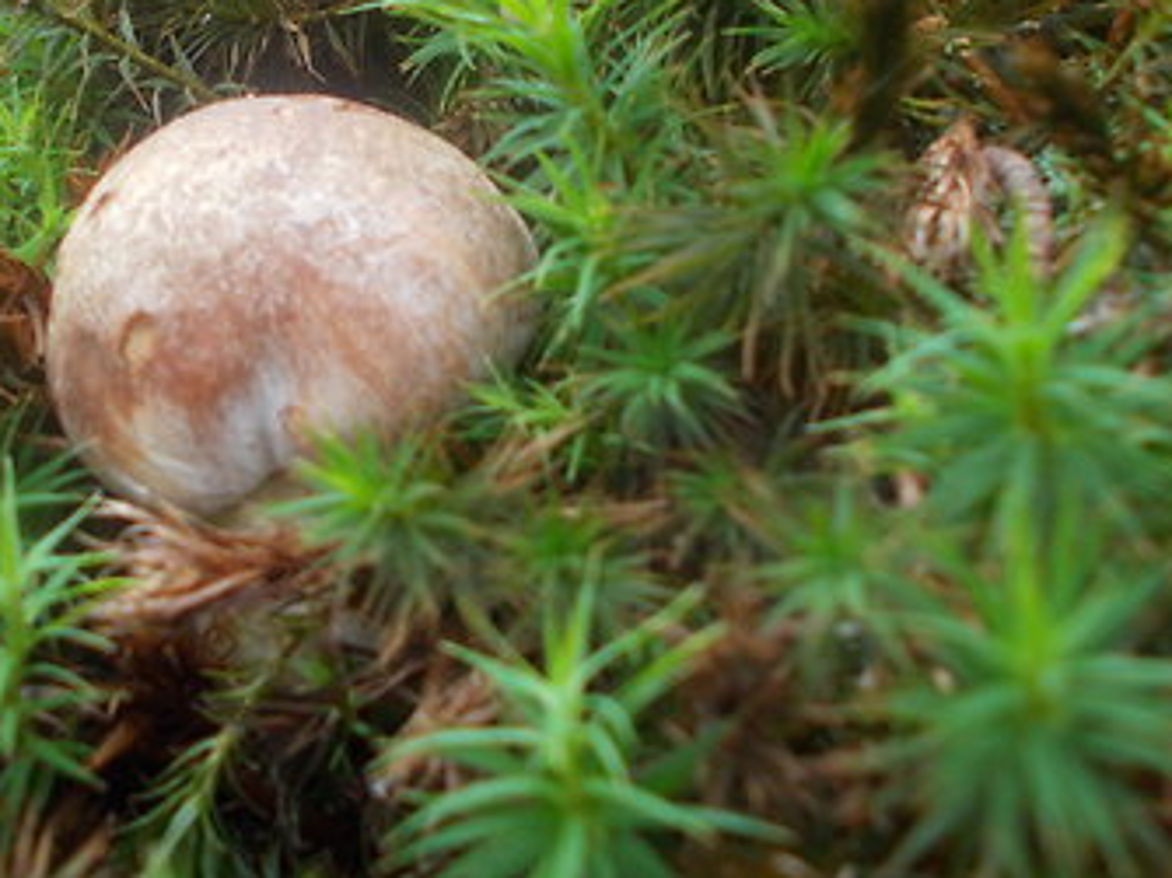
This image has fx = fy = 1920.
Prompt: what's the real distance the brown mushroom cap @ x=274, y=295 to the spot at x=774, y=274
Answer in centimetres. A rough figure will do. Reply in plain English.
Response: Measured point to point, the brown mushroom cap @ x=274, y=295 and the spot at x=774, y=274 are 4 centimetres apart.

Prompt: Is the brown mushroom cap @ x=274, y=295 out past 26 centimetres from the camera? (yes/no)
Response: No

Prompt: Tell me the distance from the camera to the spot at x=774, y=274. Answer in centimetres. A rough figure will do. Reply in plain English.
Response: The spot at x=774, y=274 lies at roughly 14 centimetres from the camera.

